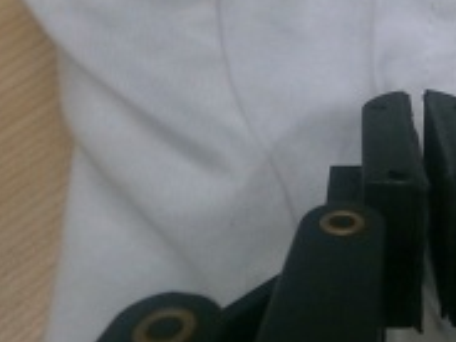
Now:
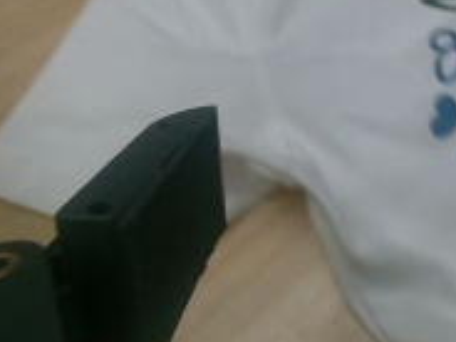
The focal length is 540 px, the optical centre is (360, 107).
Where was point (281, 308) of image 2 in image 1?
out of view
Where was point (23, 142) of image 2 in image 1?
out of view
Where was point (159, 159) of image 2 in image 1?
on the gripper
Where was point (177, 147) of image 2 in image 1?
on the gripper
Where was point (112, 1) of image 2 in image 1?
out of view
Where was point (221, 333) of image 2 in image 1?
out of view
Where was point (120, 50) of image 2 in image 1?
out of view
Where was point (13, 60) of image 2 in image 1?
out of view
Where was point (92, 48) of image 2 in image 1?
out of view
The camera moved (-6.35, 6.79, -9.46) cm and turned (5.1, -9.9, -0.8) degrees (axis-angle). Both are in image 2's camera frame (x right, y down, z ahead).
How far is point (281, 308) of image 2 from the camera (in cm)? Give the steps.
In image 1: out of view, so can't triangulate
Depth by eye: about 17.0 cm
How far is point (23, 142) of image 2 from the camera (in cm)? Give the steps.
In image 1: out of view, so can't triangulate
Depth by eye: about 20.9 cm
